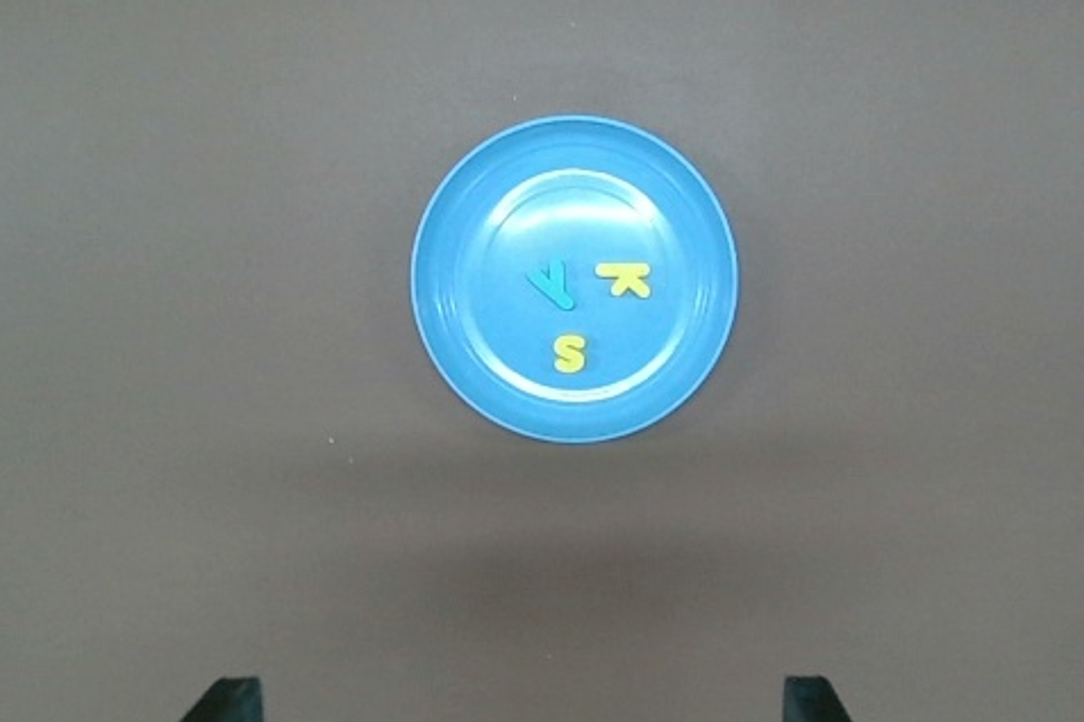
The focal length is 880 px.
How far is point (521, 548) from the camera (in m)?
0.575
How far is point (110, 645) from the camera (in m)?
0.584
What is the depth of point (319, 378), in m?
0.564
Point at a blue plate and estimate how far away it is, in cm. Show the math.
Location: (655, 196)
Edge pixels: (412, 280), (739, 280)
Size in the image = 739 - 412 = 327 px
Real size: about 19.9 cm
Depth = focal length * real size / size in the image = 880 * 19.9 / 327 = 53.6 cm
